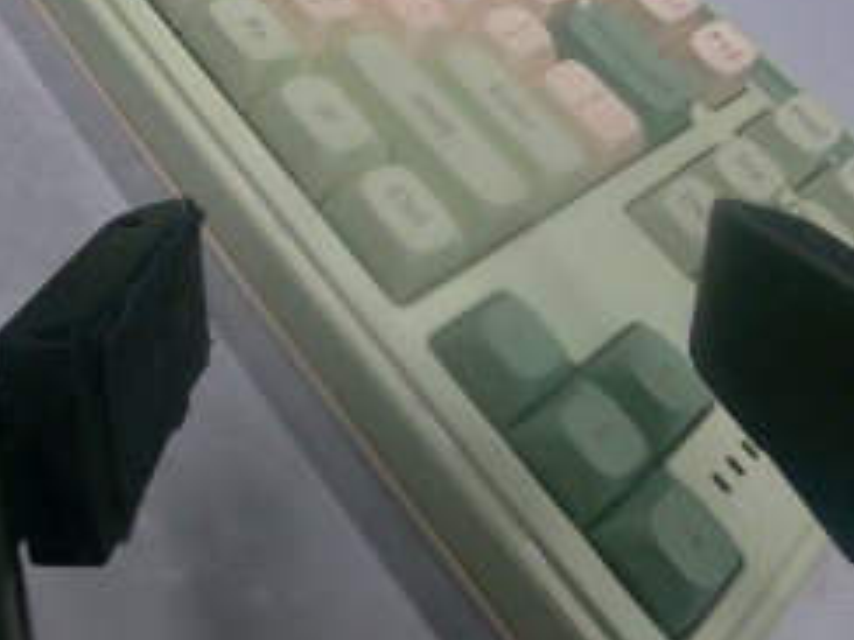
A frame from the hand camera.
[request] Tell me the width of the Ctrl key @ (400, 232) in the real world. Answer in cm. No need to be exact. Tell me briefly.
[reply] The true width of the Ctrl key @ (400, 232) is 2 cm.
